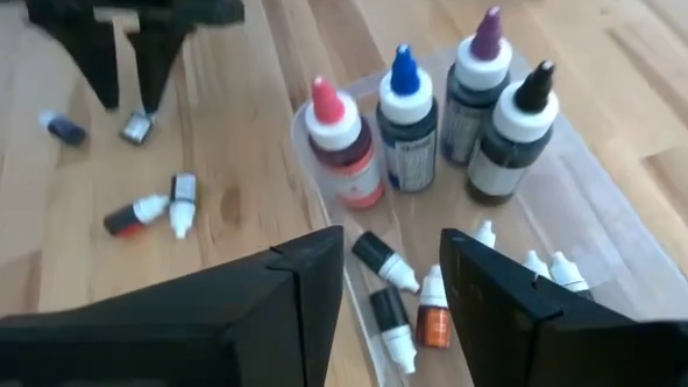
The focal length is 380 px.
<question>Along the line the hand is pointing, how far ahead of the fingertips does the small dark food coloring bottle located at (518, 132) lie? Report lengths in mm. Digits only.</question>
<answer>84</answer>
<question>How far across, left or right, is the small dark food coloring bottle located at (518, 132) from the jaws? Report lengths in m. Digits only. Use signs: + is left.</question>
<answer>-0.066</answer>
